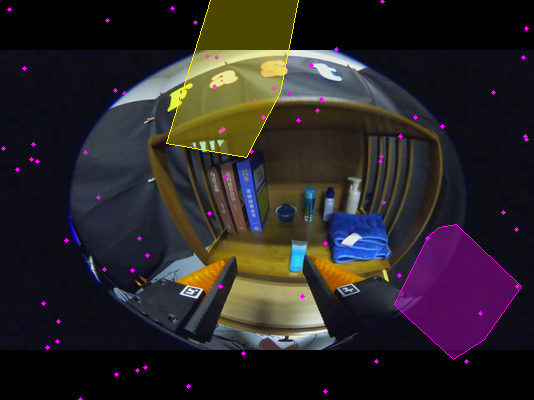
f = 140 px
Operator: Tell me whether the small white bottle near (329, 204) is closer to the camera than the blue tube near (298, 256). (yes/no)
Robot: no
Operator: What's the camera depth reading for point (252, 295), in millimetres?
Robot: roughly 289 millimeters
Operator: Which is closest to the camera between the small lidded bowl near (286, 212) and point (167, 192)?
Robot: point (167, 192)
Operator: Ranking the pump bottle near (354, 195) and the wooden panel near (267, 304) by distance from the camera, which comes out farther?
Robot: the pump bottle
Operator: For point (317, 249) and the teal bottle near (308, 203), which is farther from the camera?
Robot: the teal bottle near (308, 203)
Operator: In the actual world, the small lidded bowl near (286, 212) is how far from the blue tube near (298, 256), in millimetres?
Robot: roughly 201 millimeters
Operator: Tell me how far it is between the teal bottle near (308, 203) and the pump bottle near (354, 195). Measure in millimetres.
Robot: roughly 170 millimeters
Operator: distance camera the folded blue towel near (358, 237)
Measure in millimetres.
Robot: roughly 305 millimeters
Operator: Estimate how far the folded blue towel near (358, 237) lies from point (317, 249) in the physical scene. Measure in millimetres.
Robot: roughly 130 millimeters
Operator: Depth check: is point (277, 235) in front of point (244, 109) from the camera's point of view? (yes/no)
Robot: no
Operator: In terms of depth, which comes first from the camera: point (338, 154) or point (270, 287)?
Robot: point (270, 287)
